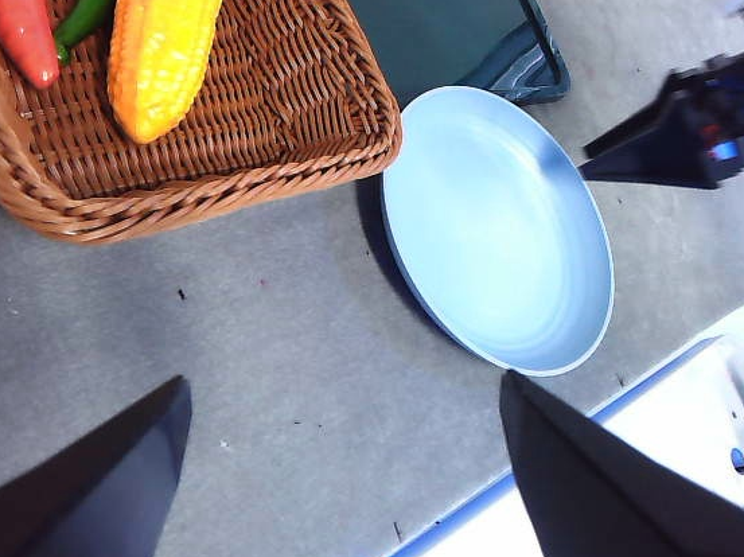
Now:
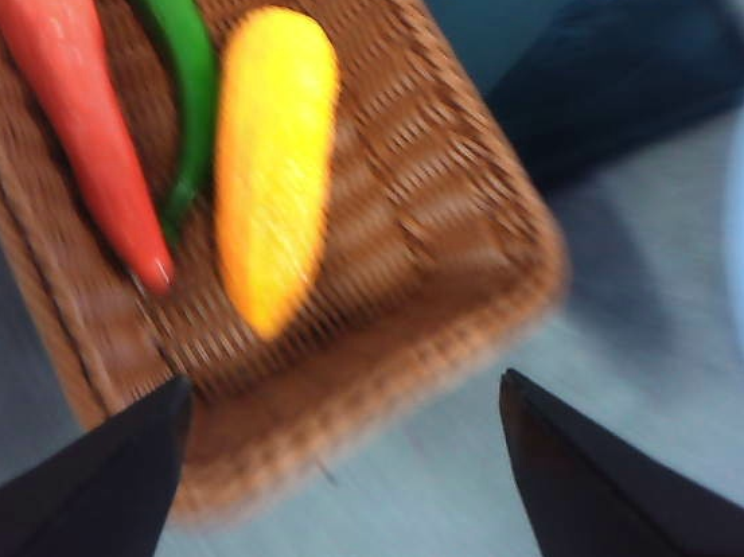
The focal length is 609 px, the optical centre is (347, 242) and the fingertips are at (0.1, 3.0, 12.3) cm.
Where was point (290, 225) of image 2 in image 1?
[178, 41]
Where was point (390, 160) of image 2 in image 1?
[267, 51]
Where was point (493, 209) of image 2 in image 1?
[350, 89]
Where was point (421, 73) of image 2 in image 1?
out of view
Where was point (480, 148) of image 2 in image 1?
[346, 41]
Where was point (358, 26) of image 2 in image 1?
out of view
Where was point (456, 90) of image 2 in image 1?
out of view
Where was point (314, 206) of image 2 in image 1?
[201, 37]
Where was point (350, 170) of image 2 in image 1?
[231, 56]
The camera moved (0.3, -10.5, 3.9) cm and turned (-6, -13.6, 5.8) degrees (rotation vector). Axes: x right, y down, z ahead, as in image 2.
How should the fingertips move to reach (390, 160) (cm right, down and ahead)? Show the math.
In image 1: (267, 51)
Lens distortion: small
Without the rotation = (267, 51) rotated by (6, 13.6, -5.8) degrees = (389, -18)
Shift in y = -18 - 160 = -178 px
Pixels from centre = -18 - 242 = -260 px
Depth = (focal length * move down - pixels from centre * move ahead) / shift = (609 * (-10.5) - (-260) * 3.9) / (-178) = (-6394.5 - (-1014)) / (-178) = -5380.5 / (-178) = 30.2 cm
Right of the camera = (x - centre x) * depth / focal length = (390 - 347) * 30.2 / 609 = 2.1 cm
Down from the camera = (y - centre y) * depth / focal length = (160 - 242) * 30.2 / 609 = -4.1 cm
From the fingertips = (right, down, depth) - fingertips = (2.1, -4.1, 30.2) - (0.1, 3.0, 12.3) = (2.0, -7.1, 17.9) cm
Between the fingers? no
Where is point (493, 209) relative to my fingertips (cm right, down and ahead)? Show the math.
In image 1: (350, 89)
Lens distortion: small
Without the rotation = (350, 89) rotated by (6, 13.6, -5.8) degrees = (480, 7)
Shift in y = 7 - 209 = -202 px
Pixels from centre = 7 - 242 = -235 px
Depth = (focal length * move down - pixels from centre * move ahead) / shift = (609 * (-10.5) - (-235) * 3.9) / (-202) = (-6394.5 - (-916.5)) / (-202) = -5478 / (-202) = 27.1 cm
Right of the camera = (x - centre x) * depth / focal length = (493 - 347) * 27.1 / 609 = 6.5 cm
Down from the camera = (y - centre y) * depth / focal length = (209 - 242) * 27.1 / 609 = -1.5 cm
From the fingertips = (right, down, depth) - fingertips = (6.5, -1.5, 27.1) - (0.1, 3.0, 12.3) = (6.4, -4.5, 14.8) cm
Between the fingers? no
